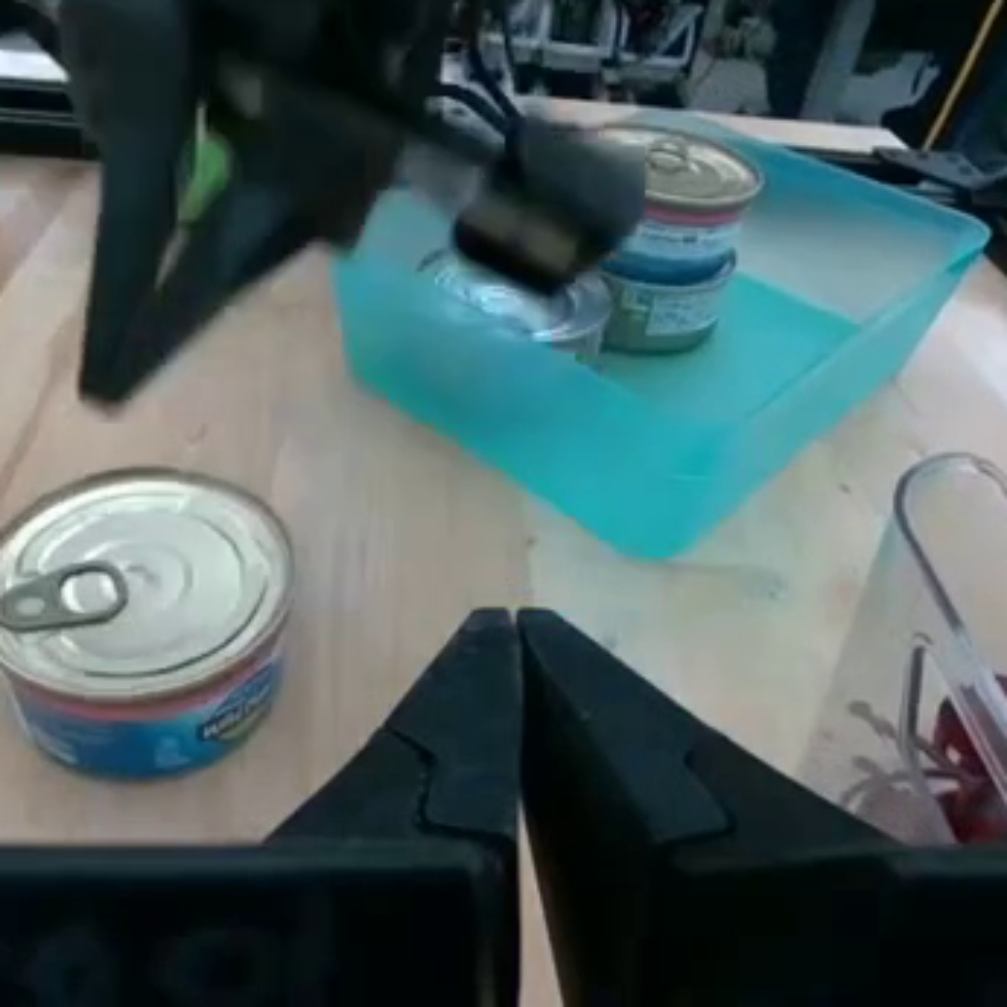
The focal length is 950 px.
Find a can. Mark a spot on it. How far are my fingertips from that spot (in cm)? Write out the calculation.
Where the fingertips would meet: pixel (510, 649), depth ≈ 10.9 cm
Can: pixel (138, 617), depth ≈ 23.4 cm
Ahead = object depth - fingertip depth = 23.4 - 10.9 = 12.5 cm
Right of the fingertips ≈ -8.0 cm
Down from the fingertips ≈ 1.3 cm
Straight-line distance = √(ahead² + right² + down²) = √(12.5² + (-8.0)² + 1.3²) = 14.9 cm
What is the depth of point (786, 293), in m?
0.49
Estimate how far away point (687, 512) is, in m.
0.32
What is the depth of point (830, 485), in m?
0.38
